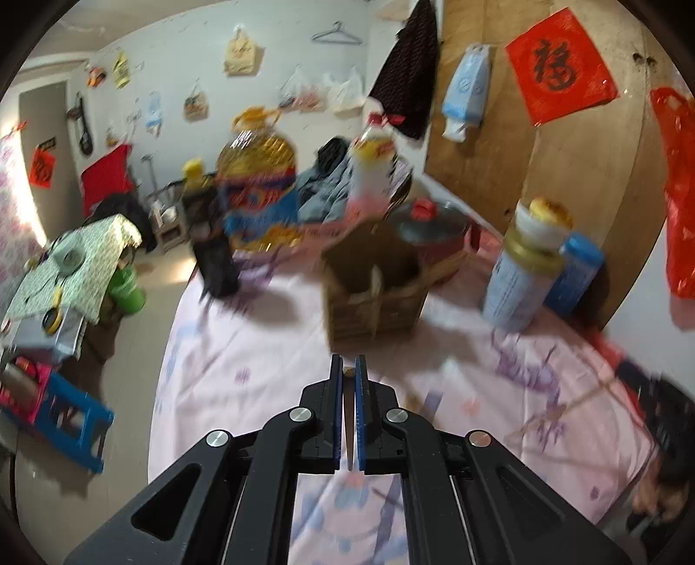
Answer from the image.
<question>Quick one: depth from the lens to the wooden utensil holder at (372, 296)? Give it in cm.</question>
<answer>Close to 35.2 centimetres.</answer>
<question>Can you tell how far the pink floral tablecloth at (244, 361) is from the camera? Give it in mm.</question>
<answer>About 395 millimetres from the camera.</answer>
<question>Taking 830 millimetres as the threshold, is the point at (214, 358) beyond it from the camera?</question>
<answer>no</answer>
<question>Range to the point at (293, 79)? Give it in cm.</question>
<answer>168.4 centimetres or so.</answer>
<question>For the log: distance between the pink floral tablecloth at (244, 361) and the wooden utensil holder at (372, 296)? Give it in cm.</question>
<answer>They're about 22.8 centimetres apart.</answer>
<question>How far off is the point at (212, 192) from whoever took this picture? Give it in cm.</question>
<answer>Close to 37.6 centimetres.</answer>
